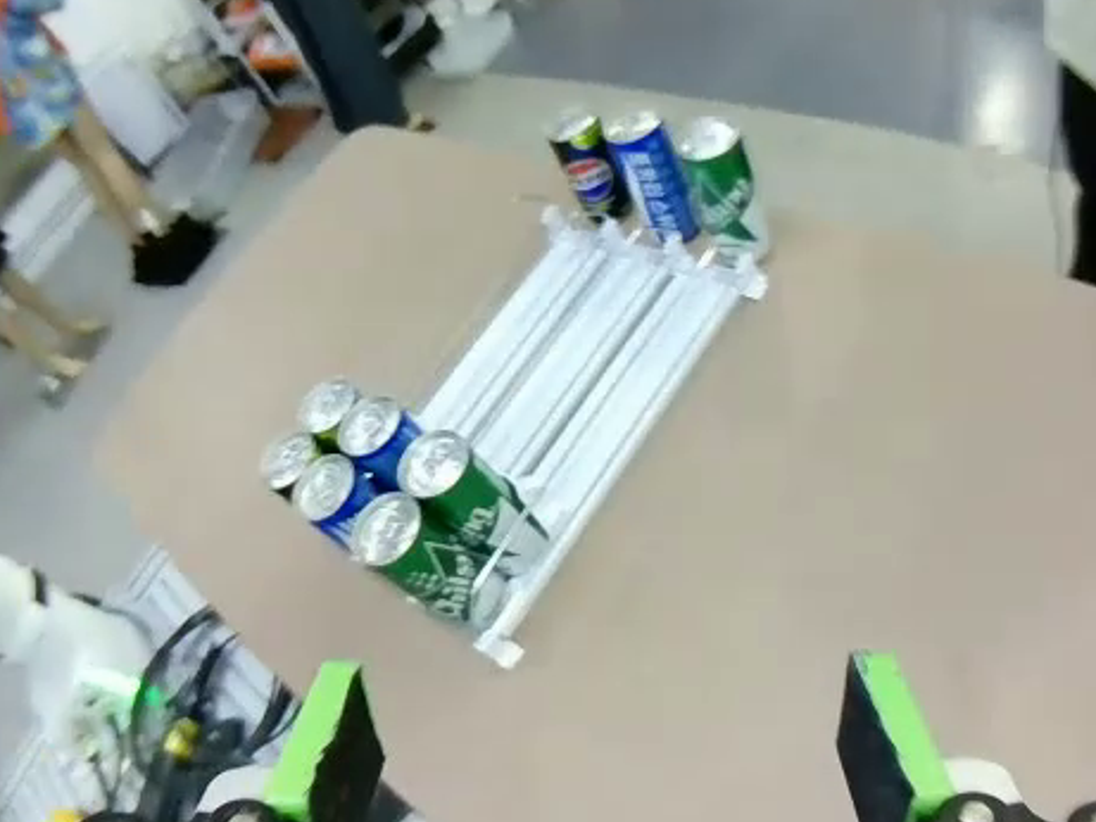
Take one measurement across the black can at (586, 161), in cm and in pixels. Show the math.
True size ≈ 10.7 cm
Edges: (567, 112), (608, 216)
Apparent size = √((608 - 567)² + (216 - 112)²) = 112 px
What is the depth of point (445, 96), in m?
2.91
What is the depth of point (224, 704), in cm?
86.8
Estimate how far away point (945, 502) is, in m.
0.57
